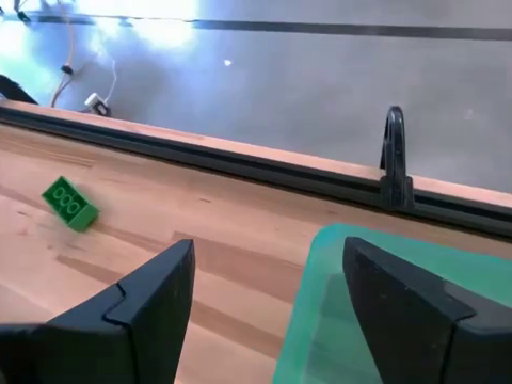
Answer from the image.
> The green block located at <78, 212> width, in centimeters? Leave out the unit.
3.3
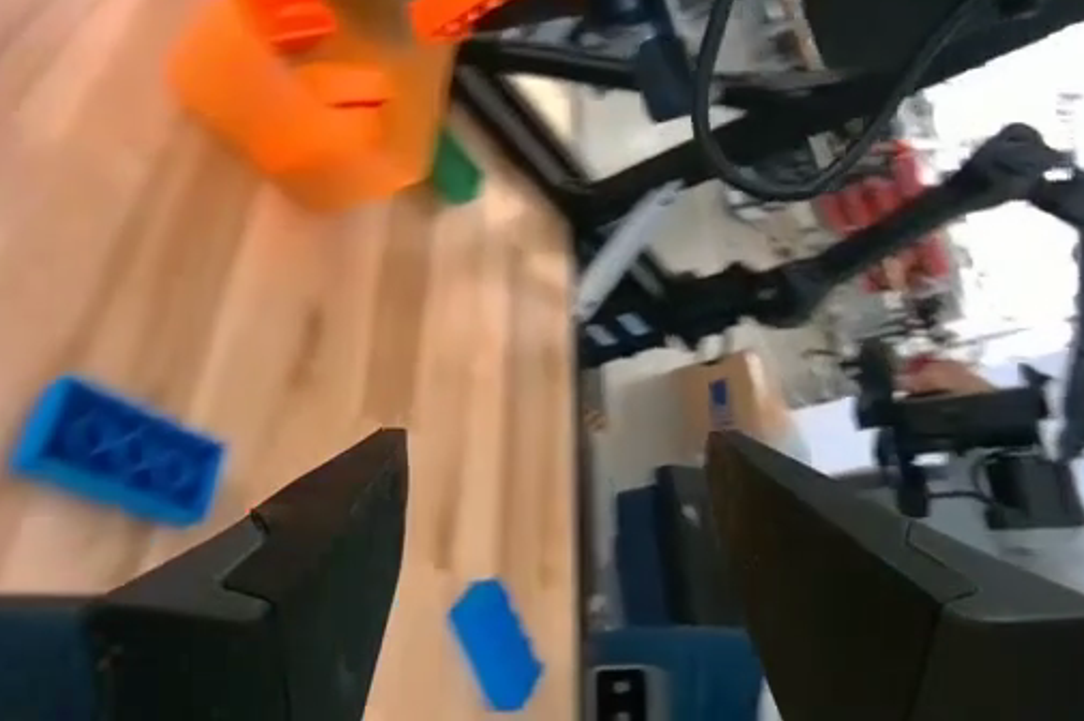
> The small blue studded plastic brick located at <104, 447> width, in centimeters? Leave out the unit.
3.5
